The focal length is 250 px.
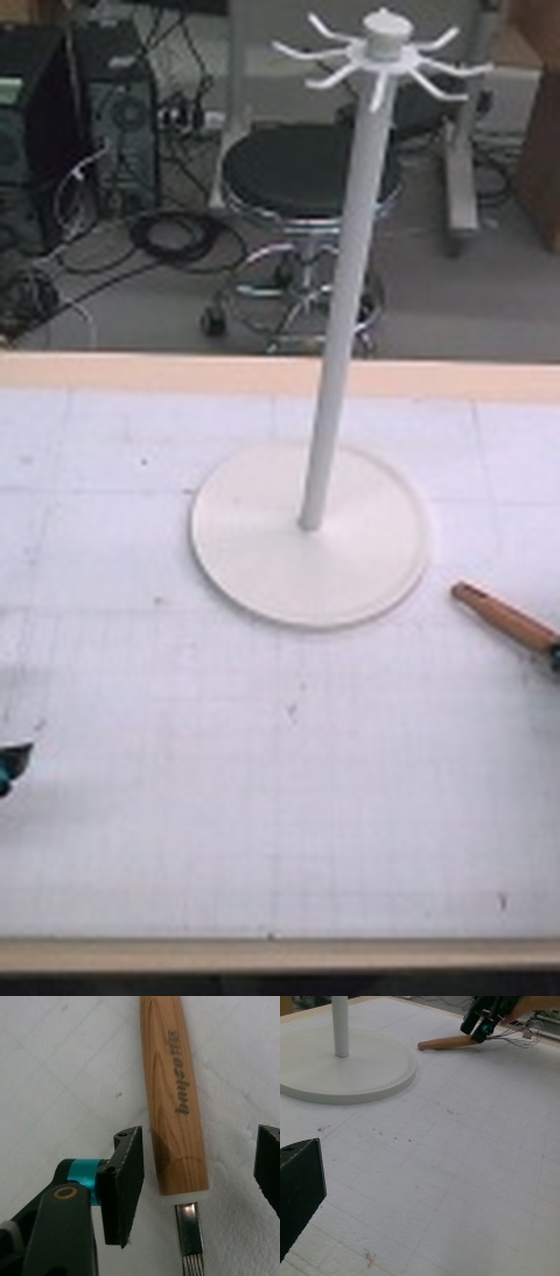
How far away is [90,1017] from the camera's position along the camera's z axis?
134mm

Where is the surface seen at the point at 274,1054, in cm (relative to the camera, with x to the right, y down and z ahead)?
(6.1, -3.7, 10.8)

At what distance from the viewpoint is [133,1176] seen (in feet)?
0.28

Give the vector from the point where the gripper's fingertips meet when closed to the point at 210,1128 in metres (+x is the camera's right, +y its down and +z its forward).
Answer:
(0.008, -0.010, 0.002)

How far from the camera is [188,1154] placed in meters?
0.10

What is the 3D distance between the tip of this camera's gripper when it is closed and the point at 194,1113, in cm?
1.7

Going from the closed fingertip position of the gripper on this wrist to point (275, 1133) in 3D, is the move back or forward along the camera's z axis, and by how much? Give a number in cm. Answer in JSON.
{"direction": "back", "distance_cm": 3.2}

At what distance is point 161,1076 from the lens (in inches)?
4.18

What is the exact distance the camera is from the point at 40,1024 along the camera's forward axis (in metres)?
0.14

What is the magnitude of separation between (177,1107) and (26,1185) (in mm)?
84

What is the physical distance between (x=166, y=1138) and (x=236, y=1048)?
0.180 feet

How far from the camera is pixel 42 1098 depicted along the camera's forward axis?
135mm

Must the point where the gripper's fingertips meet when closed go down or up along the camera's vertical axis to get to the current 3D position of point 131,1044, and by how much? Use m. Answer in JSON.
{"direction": "up", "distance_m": 0.052}

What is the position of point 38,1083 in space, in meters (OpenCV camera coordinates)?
(-0.051, -0.027, 0.137)

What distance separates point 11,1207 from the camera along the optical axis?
13.3 centimetres

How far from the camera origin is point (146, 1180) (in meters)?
0.12

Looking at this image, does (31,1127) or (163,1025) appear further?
(31,1127)

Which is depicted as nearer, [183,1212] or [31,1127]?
[183,1212]

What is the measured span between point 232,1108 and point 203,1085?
0.057 ft

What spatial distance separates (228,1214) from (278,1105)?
53mm

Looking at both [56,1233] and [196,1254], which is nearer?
[56,1233]

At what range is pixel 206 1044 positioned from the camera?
117 millimetres

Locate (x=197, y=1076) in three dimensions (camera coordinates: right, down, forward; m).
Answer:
(0.027, -0.028, 0.117)

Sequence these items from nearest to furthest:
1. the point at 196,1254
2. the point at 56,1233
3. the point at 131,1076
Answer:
the point at 56,1233
the point at 196,1254
the point at 131,1076

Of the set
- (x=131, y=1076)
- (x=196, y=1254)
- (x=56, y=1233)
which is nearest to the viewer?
(x=56, y=1233)

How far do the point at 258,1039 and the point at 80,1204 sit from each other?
104 millimetres
